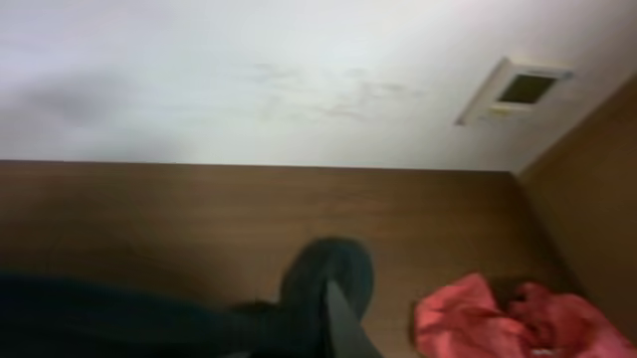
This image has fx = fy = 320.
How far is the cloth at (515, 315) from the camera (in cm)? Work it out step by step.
Physical size: about 24.7 cm
Endpoints: (415, 315), (602, 315)
Size in pixels = 602 - 415 = 187 px
Depth = focal length * physical size / size in pixels = 320 * 24.7 / 187 = 42.3 cm
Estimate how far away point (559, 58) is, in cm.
47.6
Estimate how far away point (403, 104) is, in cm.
50.7
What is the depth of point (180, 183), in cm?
52.1
